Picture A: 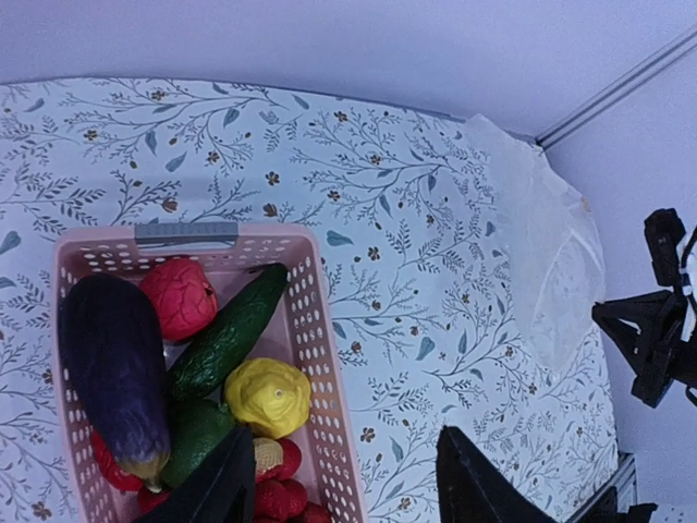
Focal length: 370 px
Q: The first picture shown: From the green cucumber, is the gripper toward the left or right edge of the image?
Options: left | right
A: right
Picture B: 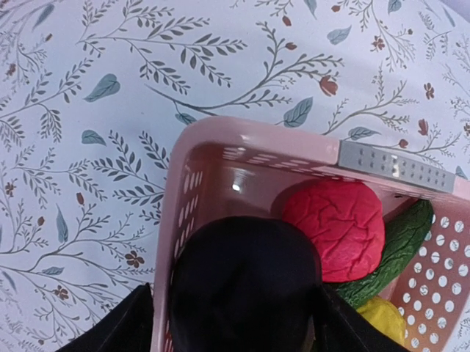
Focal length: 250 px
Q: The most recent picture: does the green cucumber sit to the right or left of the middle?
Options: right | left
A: right
